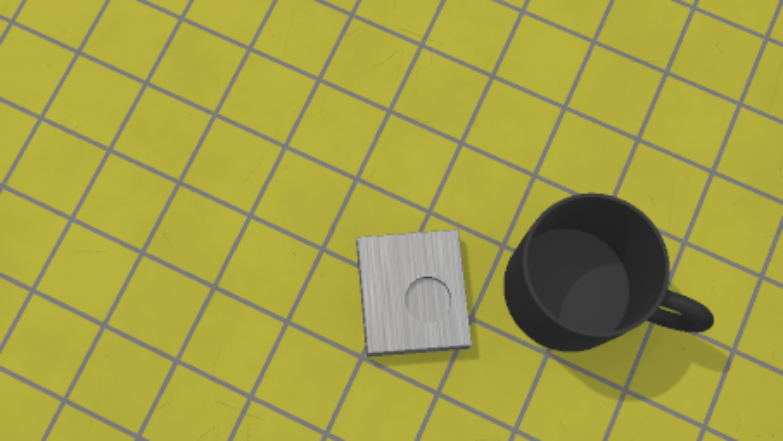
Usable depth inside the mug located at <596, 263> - 7.3 centimeters
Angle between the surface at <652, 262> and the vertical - 0°
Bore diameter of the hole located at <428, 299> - 2.8 centimeters
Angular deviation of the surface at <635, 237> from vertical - 1°
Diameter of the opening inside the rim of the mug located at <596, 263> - 7.6 centimeters
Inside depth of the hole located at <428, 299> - 0.5 centimeters
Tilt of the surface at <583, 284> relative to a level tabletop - 0°
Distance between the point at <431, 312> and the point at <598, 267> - 10.9 centimeters
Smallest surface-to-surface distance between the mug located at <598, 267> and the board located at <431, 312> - 2.5 centimeters
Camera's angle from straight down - 14°
